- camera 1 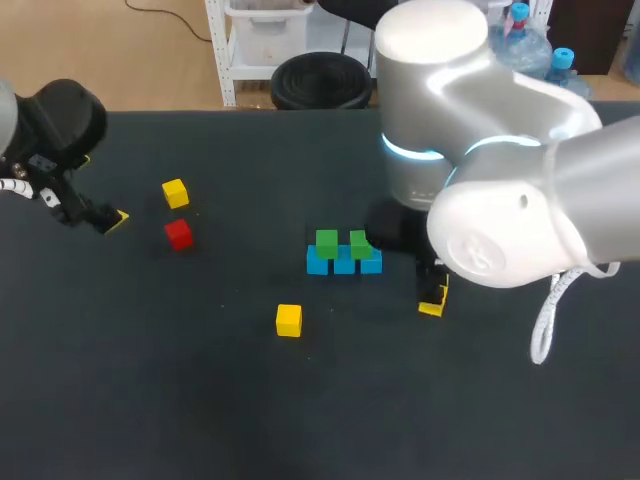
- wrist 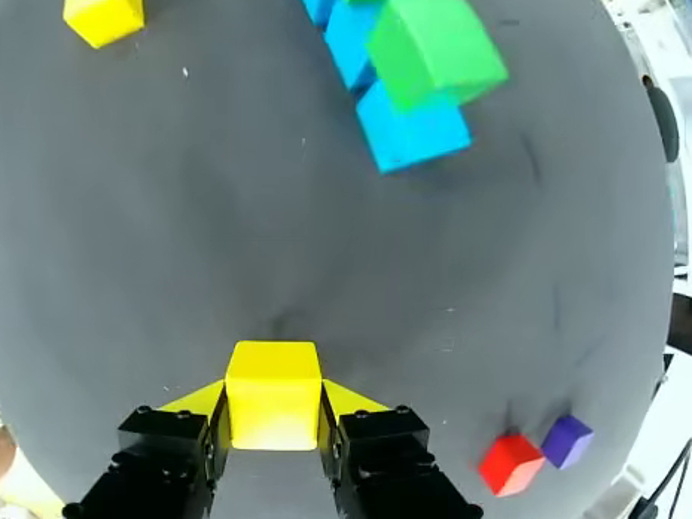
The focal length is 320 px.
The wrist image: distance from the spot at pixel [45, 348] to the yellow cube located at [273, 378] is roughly 136mm
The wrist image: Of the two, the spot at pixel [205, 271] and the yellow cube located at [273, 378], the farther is the spot at pixel [205, 271].
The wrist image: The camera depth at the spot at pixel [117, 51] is 96mm.
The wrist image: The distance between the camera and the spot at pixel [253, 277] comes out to 125mm.
